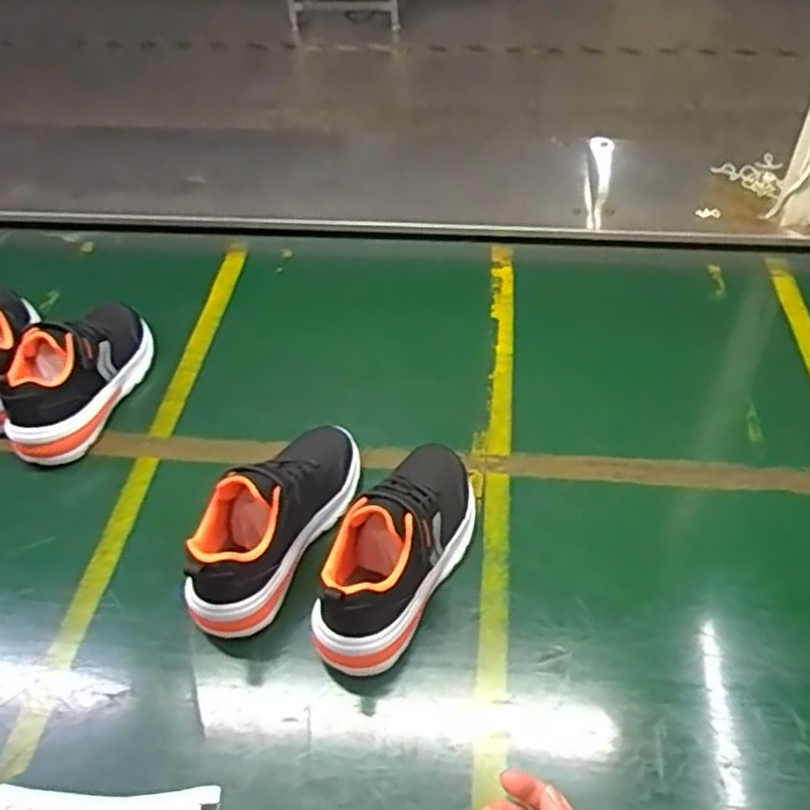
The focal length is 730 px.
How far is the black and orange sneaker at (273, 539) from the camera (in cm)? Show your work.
Edge pixels: (338, 425), (202, 631)
Physical size across the view ≈ 21.1 cm
Size in pixels = √((338 - 202)² + (631 - 425)²) = 247 px
Distance = focal length · physical size / size in pixels = 730 · 21.1 / 247 = 62.4 cm
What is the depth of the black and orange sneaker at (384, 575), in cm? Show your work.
Edge pixels: (455, 451), (324, 663)
Physical size across the view ≈ 20.6 cm
Size in pixels = √((455 - 324)² + (663 - 451)²) = 249 px
Distance = focal length · physical size / size in pixels = 730 · 20.6 / 249 = 60.4 cm
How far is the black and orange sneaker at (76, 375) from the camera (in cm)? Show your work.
Edge pixels: (129, 307), (16, 454)
Physical size across the view ≈ 19.5 cm
Size in pixels = √((129 - 16)² + (454 - 307)²) = 185 px
Distance = focal length · physical size / size in pixels = 730 · 19.5 / 185 = 76.9 cm
